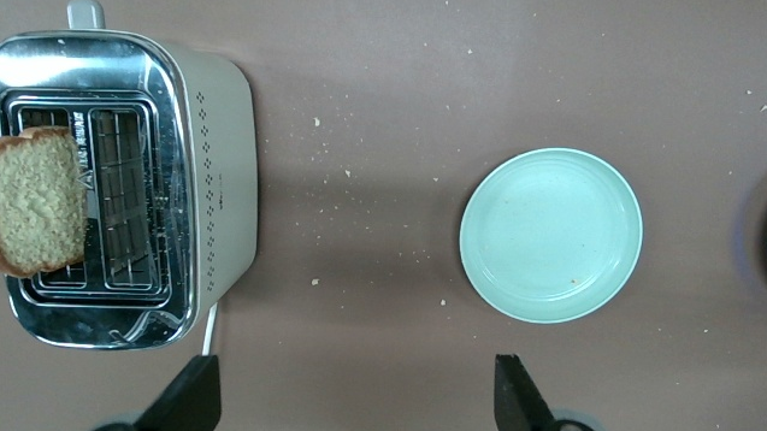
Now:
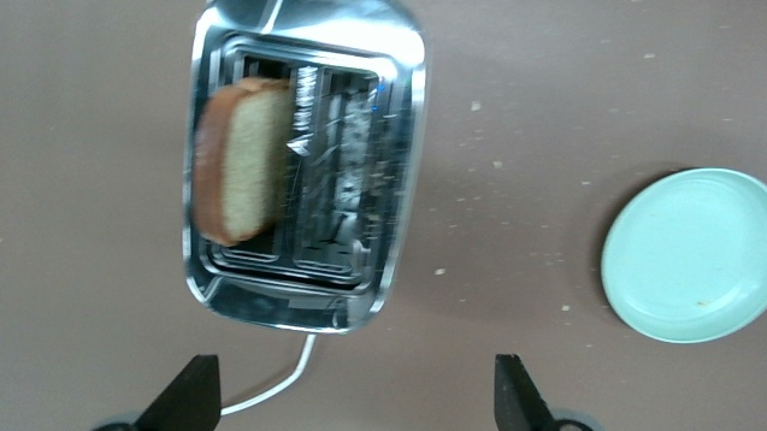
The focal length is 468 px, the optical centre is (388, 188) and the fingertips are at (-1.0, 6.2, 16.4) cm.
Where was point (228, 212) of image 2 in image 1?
[14, 247]
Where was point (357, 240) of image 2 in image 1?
[155, 258]
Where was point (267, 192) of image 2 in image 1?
[68, 225]
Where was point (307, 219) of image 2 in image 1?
[111, 245]
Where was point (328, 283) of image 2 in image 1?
[136, 301]
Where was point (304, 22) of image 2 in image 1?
[65, 72]
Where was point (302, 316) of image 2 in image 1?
[119, 334]
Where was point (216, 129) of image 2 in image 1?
out of view
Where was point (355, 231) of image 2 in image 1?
[152, 250]
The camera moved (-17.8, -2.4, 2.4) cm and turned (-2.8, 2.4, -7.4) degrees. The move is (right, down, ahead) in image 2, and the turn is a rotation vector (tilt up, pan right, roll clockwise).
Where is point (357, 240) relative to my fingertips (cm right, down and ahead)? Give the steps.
In image 1: (155, 258)
Lens distortion: small
Corrected for the turn = (155, 258) rotated by (2.8, -2.4, 7.4) degrees = (125, 204)
Parallax in x = 125 - 357 = -232 px
Pixels from centre = 125 - 388 = -263 px
Depth = (focal length · move right - pixels from centre · move ahead) / parallax = (468 · (-17.8) - (-263) · 2.4) / (-232) = (-8330.4 - (-631.2)) / (-232) = -7699.2 / (-232) = 33.2 cm
Right of the camera = (x - centre x) · depth / focal length = (357 - 388) · 33.2 / 468 = -2.2 cm
Down from the camera = (y - centre y) · depth / focal length = (240 - 188) · 33.2 / 468 = 3.7 cm
From the fingertips = (right, down, depth) - fingertips = (-2.2, 3.7, 33.2) - (-1.0, 6.2, 16.4) = (-1.2, -2.5, 16.8) cm
Between the fingers? no
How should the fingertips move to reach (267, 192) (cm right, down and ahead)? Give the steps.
In image 1: (68, 225)
Lens distortion: small
Corrected for the turn = (68, 225) rotated by (2.8, -2.4, 7.4) degrees = (38, 159)
Parallax in x = 38 - 267 = -229 px
Pixels from centre = 38 - 388 = -350 px
Depth = (focal length · move right - pixels from centre · move ahead) / parallax = (468 · (-17.8) - (-350) · 2.4) / (-229) = (-8330.4 - (-840)) / (-229) = -7490.4 / (-229) = 32.7 cm
Right of the camera = (x - centre x) · depth / focal length = (267 - 388) · 32.7 / 468 = -8.5 cm
Down from the camera = (y - centre y) · depth / focal length = (192 - 188) · 32.7 / 468 = 0.3 cm
From the fingertips = (right, down, depth) - fingertips = (-8.5, 0.3, 32.7) - (-1.0, 6.2, 16.4) = (-7.5, -5.9, 16.3) cm
Between the fingers? no
